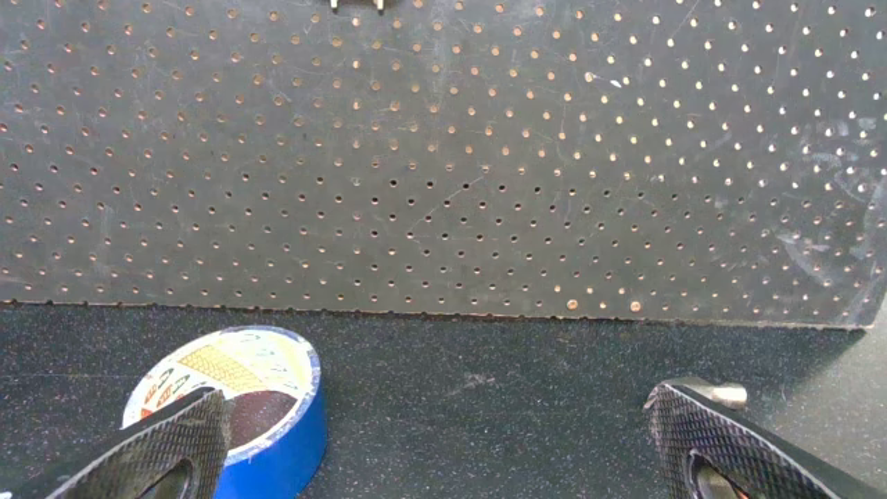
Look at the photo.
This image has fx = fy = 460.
Q1. Which horizontal direction does the tape roll at <254, 361> take toward the pegboard at <546, 158> in this image, right or left?
A1. Right.

Q2. In the displayed image, does the pegboard at <546, 158> lie down or up relative to the tape roll at <254, 361>?
A2. Up.

